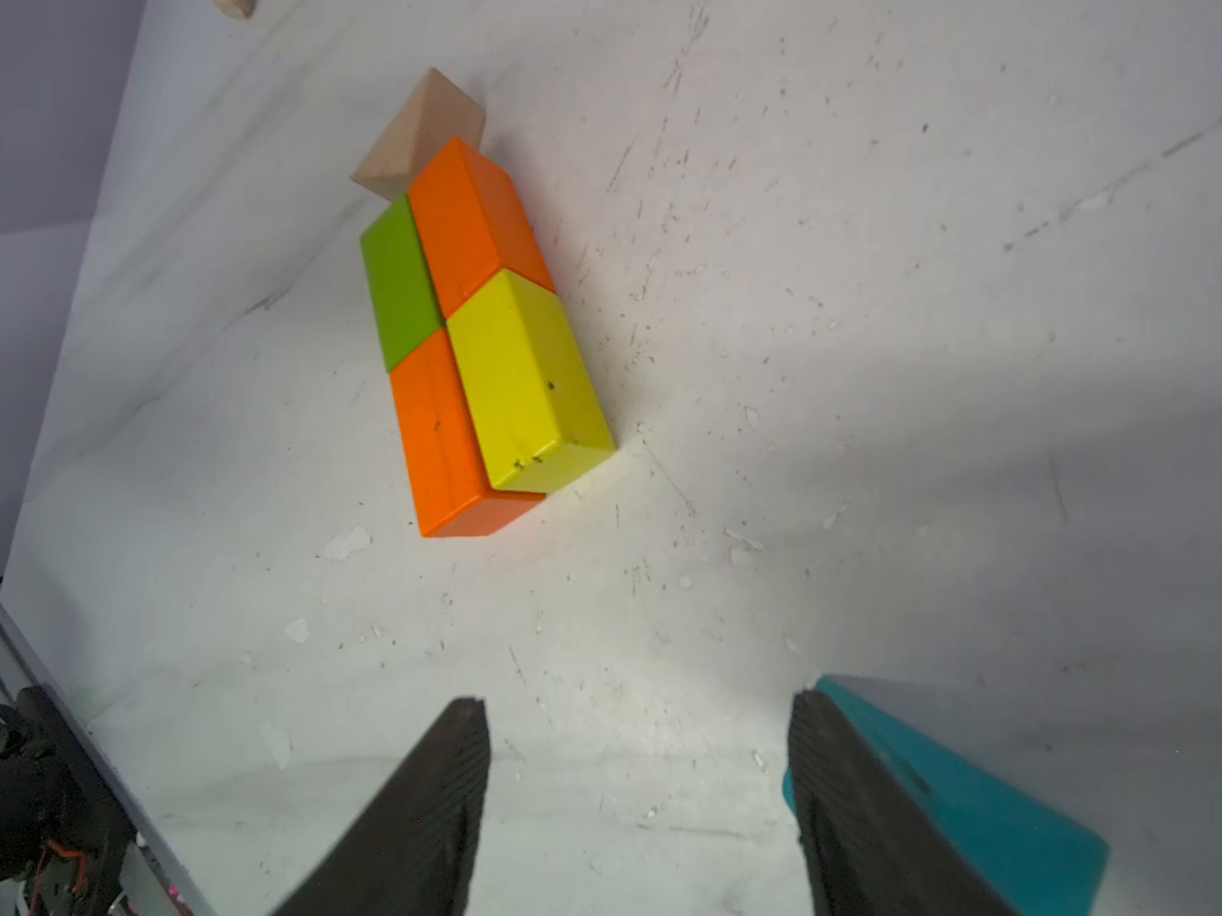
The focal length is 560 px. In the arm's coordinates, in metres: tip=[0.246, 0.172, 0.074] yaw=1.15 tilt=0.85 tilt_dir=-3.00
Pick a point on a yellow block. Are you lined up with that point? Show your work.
Yellow block: at (539, 424)
Going straight down, the gripper lands at: (758, 660)
Offset right in the image ≈ -0.051 m
Offset up in the image ≈ 0.059 m
Image right, in the arm's axes = (cos(yaw), sin(yaw)) = (cos(1.15), sin(1.15)) = (0.408, 0.913)
Image up, in the arm's axes = (-sin(yaw), cos(yaw)) = (-0.913, 0.408)
Move = offset right × image right + offset up × image up = -0.051 × (0.408, 0.913) + 0.059 × (-0.913, 0.408) = (-0.075, -0.022) m
Goal = tip + move = (0.246, 0.172) + (-0.075, -0.022) = (0.171, 0.150) m
Distance to move = √((-0.075)² + (-0.022)²) = 0.078 m
Lined up (within 0.02 m)? 0.078 ≥ 0.02, so no
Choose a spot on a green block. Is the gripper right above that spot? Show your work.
Green block: at (407, 310)
Going straight down, the gripper lands at: (758, 660)
Offset right in the image ≈ -0.115 m
Offset up in the image ≈ 0.104 m
Image right, in the arm's axes = (cos(yaw), sin(yaw)) = (cos(1.15), sin(1.15)) = (0.408, 0.913)
Image up, in the arm's axes = (-sin(yaw), cos(yaw)) = (-0.913, 0.408)
Move = offset right × image right + offset up × image up = -0.115 × (0.408, 0.913) + 0.104 × (-0.913, 0.408) = (-0.142, -0.063) m
Goal = tip + move = (0.246, 0.172) + (-0.142, -0.063) = (0.104, 0.109) m
Distance to move = √((-0.142)² + (-0.063)²) = 0.155 m
Lined up (within 0.02 m)? 0.155 ≥ 0.02, so no
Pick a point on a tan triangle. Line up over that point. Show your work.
Tan triangle: at (440, 113)
Going straight down, the gripper lands at: (758, 660)
Offset right in the image ≈ -0.114 m
Offset up in the image ≈ 0.184 m
Image right, in the arm's axes = (cos(yaw), sin(yaw)) = (cos(1.15), sin(1.15)) = (0.408, 0.913)
Image up, in the arm's axes = (-sin(yaw), cos(yaw)) = (-0.913, 0.408)
Move = offset right × image right + offset up × image up = -0.114 × (0.408, 0.913) + 0.184 × (-0.913, 0.408) = (-0.215, -0.029) m
Goal = tip + move = (0.246, 0.172) + (-0.215, -0.029) = (0.031, 0.143) m
Distance to move = √((-0.215)² + (-0.029)²) = 0.217 m
Already lined up (within 0.02 m)? 0.217 ≥ 0.02, so no
